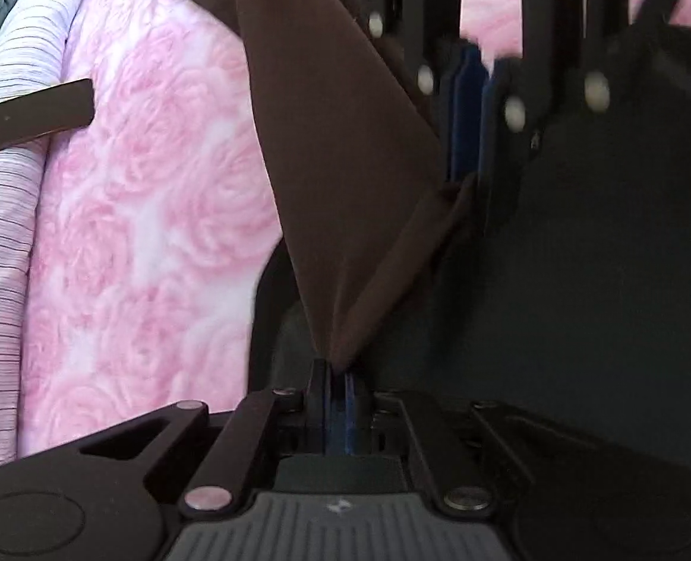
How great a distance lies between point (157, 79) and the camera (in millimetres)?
389

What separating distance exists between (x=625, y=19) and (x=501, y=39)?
0.505 feet

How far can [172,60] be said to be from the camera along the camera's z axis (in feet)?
1.256

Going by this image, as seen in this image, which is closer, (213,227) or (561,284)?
(561,284)

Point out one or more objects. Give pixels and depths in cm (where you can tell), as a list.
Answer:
- dark brown garment (324, 124): 26.0 cm
- dark navy garment (644, 272)
- pink rose bedspread (157, 219): 34.6 cm

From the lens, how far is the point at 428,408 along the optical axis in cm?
9.9

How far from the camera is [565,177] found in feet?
0.682

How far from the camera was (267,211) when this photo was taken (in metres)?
0.294

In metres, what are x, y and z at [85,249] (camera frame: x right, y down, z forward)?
(-0.258, -0.031, 0.392)

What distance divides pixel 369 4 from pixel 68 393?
41.8cm

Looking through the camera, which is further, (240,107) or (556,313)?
(240,107)

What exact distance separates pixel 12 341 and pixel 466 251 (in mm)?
477

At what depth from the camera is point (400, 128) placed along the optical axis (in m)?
0.245

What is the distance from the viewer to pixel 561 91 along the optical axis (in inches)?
5.02

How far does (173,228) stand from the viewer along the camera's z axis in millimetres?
335

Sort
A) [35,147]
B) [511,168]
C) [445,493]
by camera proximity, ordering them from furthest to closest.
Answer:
[35,147] > [511,168] > [445,493]

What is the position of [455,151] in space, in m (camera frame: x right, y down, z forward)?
(0.045, -0.053, 0.177)

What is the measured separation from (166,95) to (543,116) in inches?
14.09
